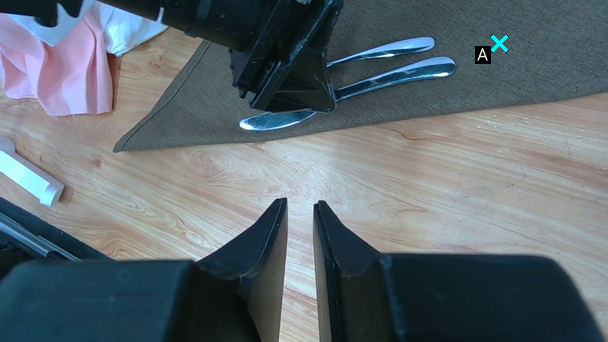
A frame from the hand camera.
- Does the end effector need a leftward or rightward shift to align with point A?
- right
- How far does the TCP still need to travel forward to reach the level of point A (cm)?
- approx. 17.0 cm
